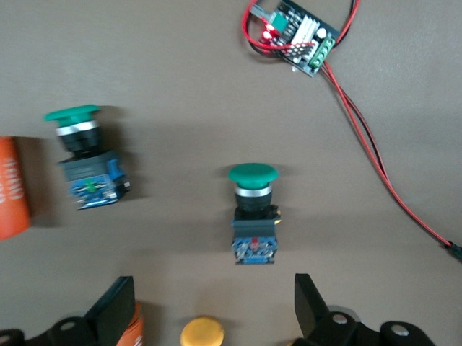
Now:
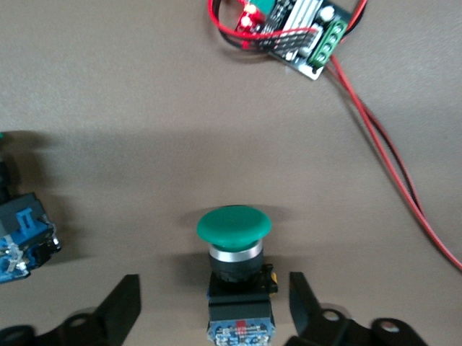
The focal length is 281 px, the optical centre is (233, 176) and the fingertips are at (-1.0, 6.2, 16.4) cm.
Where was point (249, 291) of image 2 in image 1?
[261, 218]
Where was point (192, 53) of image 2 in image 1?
[228, 55]
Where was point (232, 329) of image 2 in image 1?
[249, 244]
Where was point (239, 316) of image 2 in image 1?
[254, 235]
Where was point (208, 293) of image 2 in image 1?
[233, 220]
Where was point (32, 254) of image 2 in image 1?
[117, 189]
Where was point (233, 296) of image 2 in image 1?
[250, 221]
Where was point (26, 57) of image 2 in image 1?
[115, 55]
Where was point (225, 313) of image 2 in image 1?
[245, 232]
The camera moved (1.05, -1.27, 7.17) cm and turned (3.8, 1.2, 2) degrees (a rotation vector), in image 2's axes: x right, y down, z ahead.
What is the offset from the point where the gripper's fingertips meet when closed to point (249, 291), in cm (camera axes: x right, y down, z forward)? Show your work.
Match in image 1: (261, 218)
Lens distortion: small
Corrected for the turn = (261, 218) rotated by (-3.8, -1.2, -2) degrees = (257, 236)
Disparity in y = 236 - 291 = -55 px
Pixels from centre = 236 - 176 = 60 px
Depth = (focal length * move down - pixels from centre * move ahead) / disparity = (281 * (-1.27) - 60 * 7.17) / (-55) = (-356.87 - 430.2) / (-55) = -787.07 / (-55) = 14.3 cm
Right of the camera = (x - centre x) * depth / focal length = (249 - 233) * 14.3 / 281 = 0.8 cm
Down from the camera = (y - centre y) * depth / focal length = (291 - 176) * 14.3 / 281 = 5.9 cm
Offset = (right, down, depth) - fingertips = (0.8, 5.9, 14.3) - (-1.0, 6.2, 16.4) = (1.8, -0.3, -2.1) cm
Would the fingertips close on that exact spot? yes
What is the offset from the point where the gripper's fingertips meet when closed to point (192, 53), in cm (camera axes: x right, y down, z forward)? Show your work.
Match in image 1: (228, 55)
Lens distortion: small
Corrected for the turn = (228, 55) rotated by (-3.8, -1.2, -2) degrees = (219, 77)
Disparity in x = 219 - 192 = 27 px
Pixels from centre = 219 - 233 = -14 px
Depth = (focal length * move right - pixels from centre * move ahead) / disparity = (281 * 1.05 - (-14) * 7.17) / 27 = (295.05 - (-100.38)) / 27 = 395.43 / 27 = 14.6 cm
Right of the camera = (x - centre x) * depth / focal length = (192 - 233) * 14.6 / 281 = -2.1 cm
Down from the camera = (y - centre y) * depth / focal length = (53 - 176) * 14.6 / 281 = -6.4 cm
Offset = (right, down, depth) - fingertips = (-2.1, -6.4, 14.6) - (-1.0, 6.2, 16.4) = (-1.1, -12.6, -1.8) cm
Would the fingertips close on that exact spot? no
